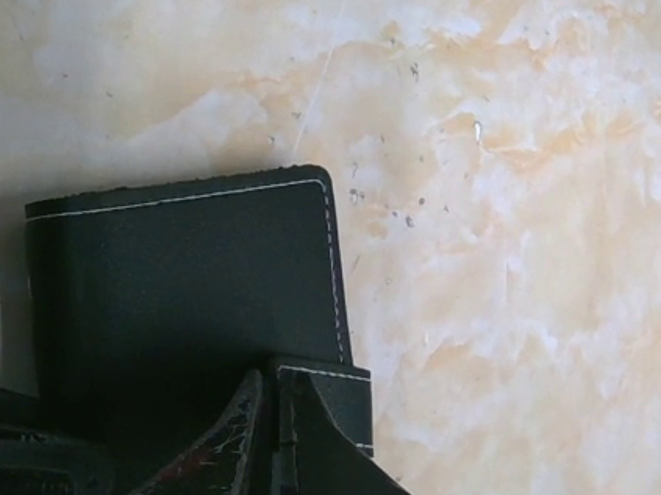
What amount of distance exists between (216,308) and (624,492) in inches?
8.26

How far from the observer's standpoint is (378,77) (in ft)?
0.619

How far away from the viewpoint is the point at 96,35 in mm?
143

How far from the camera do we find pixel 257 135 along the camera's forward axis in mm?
166

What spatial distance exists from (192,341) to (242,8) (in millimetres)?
80

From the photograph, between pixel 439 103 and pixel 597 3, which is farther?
pixel 597 3

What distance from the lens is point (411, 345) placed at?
0.654 feet

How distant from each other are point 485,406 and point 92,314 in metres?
0.138

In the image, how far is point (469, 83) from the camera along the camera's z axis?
21.0 cm

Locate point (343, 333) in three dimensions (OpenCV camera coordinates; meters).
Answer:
(0.003, 0.021, 0.163)

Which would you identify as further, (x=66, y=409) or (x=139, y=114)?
(x=139, y=114)

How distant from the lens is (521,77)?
0.224 m

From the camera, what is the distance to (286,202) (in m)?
0.154

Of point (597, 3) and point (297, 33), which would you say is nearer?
point (297, 33)

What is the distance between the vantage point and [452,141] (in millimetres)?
207

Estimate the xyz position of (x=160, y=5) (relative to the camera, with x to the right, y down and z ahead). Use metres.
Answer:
(-0.038, -0.053, 0.151)

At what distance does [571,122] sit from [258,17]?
0.125 metres

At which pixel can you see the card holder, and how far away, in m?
(180, 286), 0.138 m
